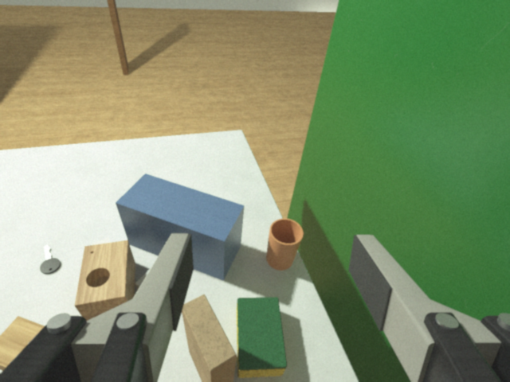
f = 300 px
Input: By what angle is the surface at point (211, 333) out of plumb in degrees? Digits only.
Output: 90
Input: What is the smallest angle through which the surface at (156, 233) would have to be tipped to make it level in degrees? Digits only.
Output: 90
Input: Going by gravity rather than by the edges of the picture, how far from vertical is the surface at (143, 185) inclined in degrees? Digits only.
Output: 90
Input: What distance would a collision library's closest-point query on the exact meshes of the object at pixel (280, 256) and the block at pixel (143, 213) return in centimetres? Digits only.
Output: 5
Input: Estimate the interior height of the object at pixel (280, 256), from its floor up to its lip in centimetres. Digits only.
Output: 7
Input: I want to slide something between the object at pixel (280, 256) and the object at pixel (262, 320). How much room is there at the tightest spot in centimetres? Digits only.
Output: 7
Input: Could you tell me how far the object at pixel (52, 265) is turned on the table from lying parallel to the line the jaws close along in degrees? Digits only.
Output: 42
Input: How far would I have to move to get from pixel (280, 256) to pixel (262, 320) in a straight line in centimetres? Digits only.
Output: 10
